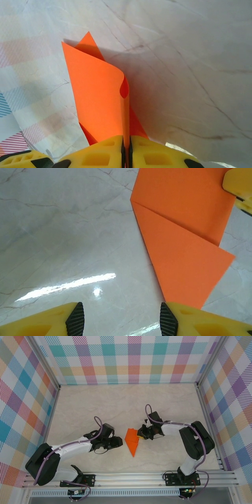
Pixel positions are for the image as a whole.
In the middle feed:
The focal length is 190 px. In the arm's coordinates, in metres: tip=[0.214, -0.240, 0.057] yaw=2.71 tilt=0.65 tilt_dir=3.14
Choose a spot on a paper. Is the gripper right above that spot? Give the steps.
Paper: at (186, 213)
Where the gripper would land: (85, 282)
Offset right in the image: about 0.093 m
Offset up in the image: about 0.041 m
Image right, in the arm's axes = (cos(yaw), sin(yaw)) = (cos(2.71), sin(2.71)) = (-0.908, 0.418)
Image up, in the arm's axes = (-sin(yaw), cos(yaw)) = (-0.418, -0.908)
Move = offset right * image right + offset up * image up = 0.093 * (-0.908, 0.418) + 0.041 * (-0.418, -0.908) = (-0.102, 0.002) m
Goal = tip + move = (0.214, -0.240) + (-0.102, 0.002) = (0.112, -0.238) m
Distance to move = sqrt((-0.102)^2 + 0.002^2) = 0.102 m
Lined up (within 0.02 m)? 0.102 >= 0.02, so no
